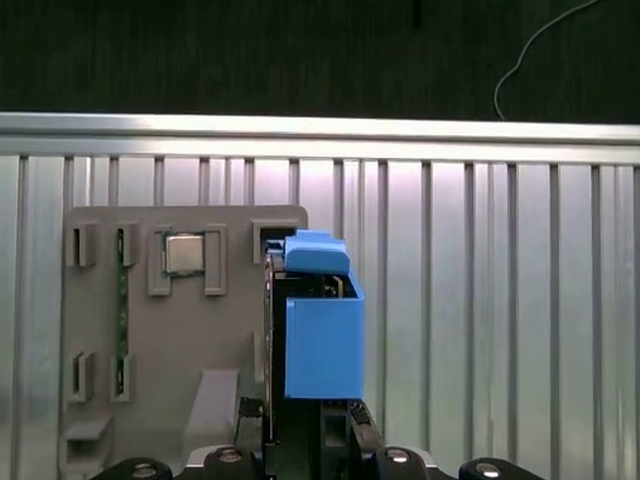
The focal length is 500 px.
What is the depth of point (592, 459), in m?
0.445
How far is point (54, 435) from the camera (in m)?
0.428
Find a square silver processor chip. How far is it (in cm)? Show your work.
Pixel: (183, 248)
Edges: (184, 234), (184, 274)
Size in pixels = 274 - 234 = 40 px
Physical size ≈ 3.4 cm
Distance = focal length · physical size / size in pixels = 500 · 3.4 / 40 = 42.5 cm
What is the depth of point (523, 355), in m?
0.447
